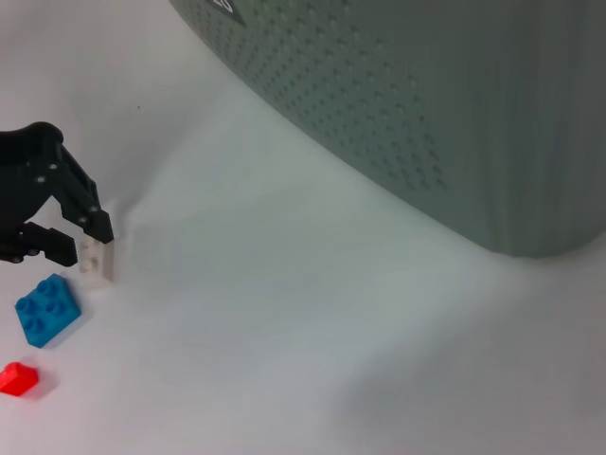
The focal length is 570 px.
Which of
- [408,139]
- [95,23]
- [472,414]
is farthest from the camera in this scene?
[95,23]

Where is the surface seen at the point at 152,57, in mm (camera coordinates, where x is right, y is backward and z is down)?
(-111, -410, -123)

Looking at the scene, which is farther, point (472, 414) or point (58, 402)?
point (58, 402)

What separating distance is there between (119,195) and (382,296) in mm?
188

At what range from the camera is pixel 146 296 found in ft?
1.064

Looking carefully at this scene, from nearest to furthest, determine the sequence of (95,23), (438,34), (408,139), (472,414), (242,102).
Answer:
(438,34) → (408,139) → (472,414) → (242,102) → (95,23)

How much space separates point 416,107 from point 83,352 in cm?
23.7

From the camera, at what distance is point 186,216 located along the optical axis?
1.110ft

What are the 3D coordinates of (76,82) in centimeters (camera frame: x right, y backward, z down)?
(-17.3, -43.0, -10.9)

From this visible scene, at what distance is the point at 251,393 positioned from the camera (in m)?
0.277

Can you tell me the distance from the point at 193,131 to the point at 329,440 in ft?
0.683

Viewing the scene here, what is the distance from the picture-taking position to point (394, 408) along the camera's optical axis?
0.821ft

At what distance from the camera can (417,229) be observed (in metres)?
0.281

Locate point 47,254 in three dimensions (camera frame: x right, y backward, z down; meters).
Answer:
(-0.148, -0.329, 0.014)

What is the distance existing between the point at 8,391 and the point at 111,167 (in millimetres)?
147

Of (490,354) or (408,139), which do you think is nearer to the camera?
(408,139)

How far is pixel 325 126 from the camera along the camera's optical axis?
269mm

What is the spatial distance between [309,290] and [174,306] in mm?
78

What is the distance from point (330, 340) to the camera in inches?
10.76

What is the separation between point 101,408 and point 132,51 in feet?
0.832

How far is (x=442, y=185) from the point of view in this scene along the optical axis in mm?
225

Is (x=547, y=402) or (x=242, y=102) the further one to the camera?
(x=242, y=102)

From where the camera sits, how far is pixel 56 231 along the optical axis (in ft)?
1.093
